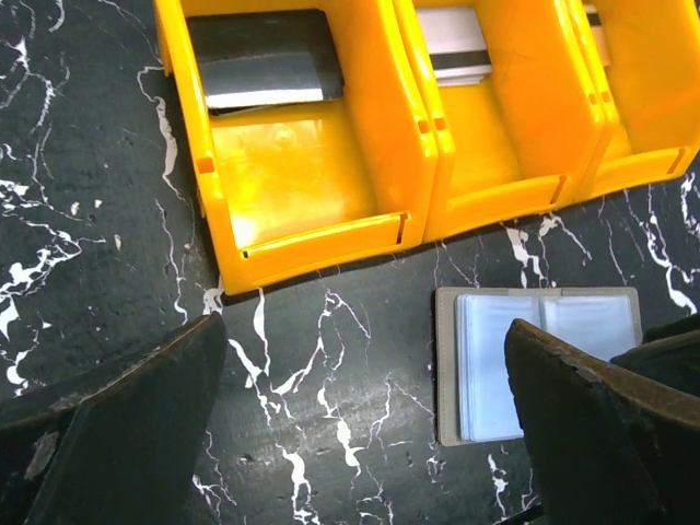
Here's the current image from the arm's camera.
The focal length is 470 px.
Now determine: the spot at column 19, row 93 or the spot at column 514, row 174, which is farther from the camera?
the spot at column 514, row 174
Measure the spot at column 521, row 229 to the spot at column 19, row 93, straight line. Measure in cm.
33.0 cm
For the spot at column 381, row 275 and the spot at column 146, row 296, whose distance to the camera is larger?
the spot at column 381, row 275
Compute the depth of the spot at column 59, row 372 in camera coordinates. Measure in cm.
25.3 cm
